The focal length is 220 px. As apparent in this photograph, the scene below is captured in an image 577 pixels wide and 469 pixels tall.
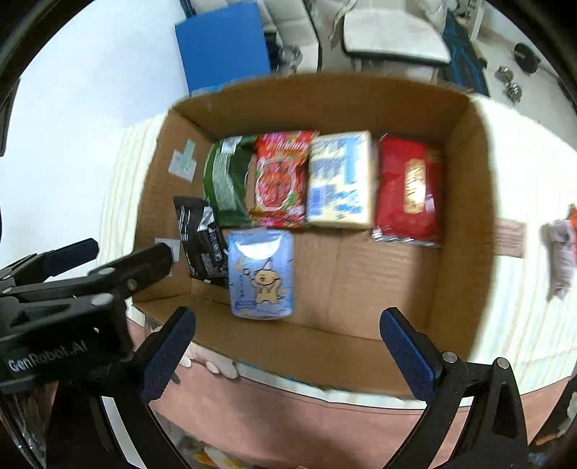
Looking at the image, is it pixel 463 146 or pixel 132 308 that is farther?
pixel 132 308

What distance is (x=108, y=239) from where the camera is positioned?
41.9 centimetres

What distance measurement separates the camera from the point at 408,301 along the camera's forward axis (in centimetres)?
21.9

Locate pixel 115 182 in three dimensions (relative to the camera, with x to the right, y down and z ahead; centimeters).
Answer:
(-43.8, -15.7, 42.3)

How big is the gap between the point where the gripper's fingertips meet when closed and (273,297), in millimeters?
115

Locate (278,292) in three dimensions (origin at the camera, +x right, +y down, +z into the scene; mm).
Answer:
(-10, 53, 240)

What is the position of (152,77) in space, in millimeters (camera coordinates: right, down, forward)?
(-425, -525, 449)

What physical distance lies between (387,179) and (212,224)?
207 mm

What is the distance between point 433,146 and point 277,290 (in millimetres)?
247

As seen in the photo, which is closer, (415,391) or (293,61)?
(415,391)

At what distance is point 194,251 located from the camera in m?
0.263

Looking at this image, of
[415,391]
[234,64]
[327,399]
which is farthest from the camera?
[234,64]

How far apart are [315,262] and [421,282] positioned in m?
0.128

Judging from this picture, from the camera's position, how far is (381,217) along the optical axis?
0.221m

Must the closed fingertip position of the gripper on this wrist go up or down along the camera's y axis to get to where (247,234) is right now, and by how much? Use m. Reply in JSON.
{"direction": "up", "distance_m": 0.047}

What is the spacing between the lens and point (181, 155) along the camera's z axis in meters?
0.255

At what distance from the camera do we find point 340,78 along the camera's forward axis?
156mm

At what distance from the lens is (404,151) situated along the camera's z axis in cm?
20.5

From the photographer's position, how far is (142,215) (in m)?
0.221

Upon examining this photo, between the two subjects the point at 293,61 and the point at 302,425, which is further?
the point at 293,61

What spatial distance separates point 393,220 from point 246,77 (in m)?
0.679

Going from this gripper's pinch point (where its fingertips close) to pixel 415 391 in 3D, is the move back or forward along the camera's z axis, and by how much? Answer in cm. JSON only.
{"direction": "back", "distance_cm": 6.7}

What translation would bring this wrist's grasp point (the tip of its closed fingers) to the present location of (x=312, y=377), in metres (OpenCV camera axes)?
(0.018, 0.064, 0.015)

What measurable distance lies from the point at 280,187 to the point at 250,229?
58 millimetres

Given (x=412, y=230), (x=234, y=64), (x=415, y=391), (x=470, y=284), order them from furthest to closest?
(x=234, y=64), (x=412, y=230), (x=470, y=284), (x=415, y=391)

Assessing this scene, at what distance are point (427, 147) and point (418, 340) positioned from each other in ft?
0.726

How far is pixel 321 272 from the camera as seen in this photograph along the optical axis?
25.4 centimetres
